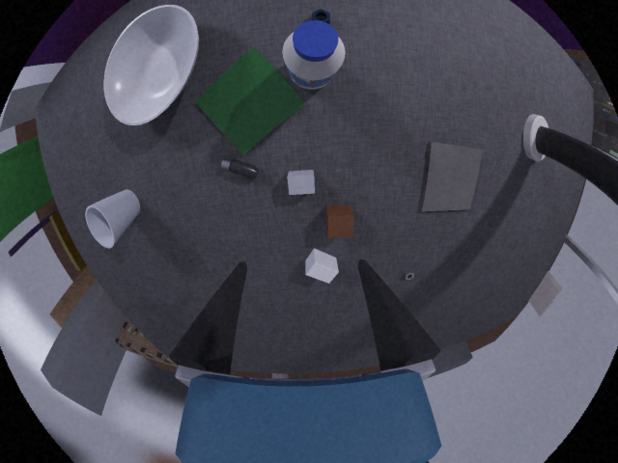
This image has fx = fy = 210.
> Tell me the distance from the camera to the plug near [239, 168]. Measure in mm. Digits only.
222
> Give me the depth of the bottle near [314, 52]. Measure in mm. Digits only.
97
> Is it the case that the spot at pixel [257, 350] lies farther from the camera than the block near [301, 182]? (Y/N)
Y
